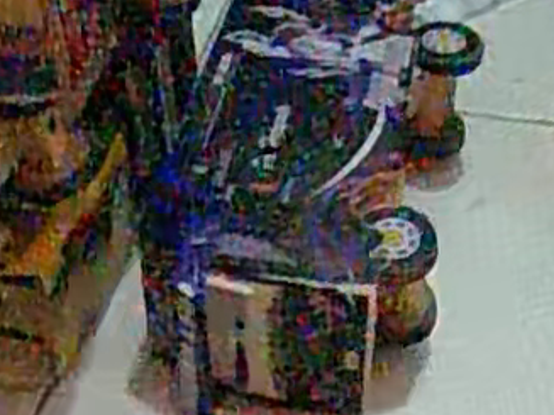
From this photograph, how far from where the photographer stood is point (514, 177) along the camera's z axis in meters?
0.790

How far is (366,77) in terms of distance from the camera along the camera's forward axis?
26.79 inches

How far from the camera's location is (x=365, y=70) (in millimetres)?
689

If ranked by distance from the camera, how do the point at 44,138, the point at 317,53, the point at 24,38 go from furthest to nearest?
the point at 317,53 > the point at 44,138 > the point at 24,38

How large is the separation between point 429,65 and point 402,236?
0.156 meters

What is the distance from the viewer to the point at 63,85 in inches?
21.34

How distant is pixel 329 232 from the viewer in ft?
1.957

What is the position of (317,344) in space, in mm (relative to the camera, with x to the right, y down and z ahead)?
(21, 72, 596)

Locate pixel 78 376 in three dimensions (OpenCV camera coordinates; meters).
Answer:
(-0.116, 0.099, 0.663)

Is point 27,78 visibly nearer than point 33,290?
Yes

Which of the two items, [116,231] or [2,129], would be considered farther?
[116,231]

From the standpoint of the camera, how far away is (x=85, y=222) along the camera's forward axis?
2.015ft

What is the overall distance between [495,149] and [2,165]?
367 millimetres

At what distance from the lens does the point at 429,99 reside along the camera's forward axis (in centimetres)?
74.0

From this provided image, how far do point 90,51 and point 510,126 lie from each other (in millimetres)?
340

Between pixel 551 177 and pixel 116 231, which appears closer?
pixel 116 231

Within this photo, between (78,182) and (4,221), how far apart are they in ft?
0.146

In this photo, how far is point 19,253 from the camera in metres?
0.615

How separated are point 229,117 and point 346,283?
14.6 centimetres

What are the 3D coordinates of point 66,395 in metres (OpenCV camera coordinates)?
(-0.123, 0.110, 0.660)

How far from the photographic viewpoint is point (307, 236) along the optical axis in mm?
601

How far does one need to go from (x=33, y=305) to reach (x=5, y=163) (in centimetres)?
10.0

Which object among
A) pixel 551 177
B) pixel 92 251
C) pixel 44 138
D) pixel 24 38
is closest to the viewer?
pixel 24 38
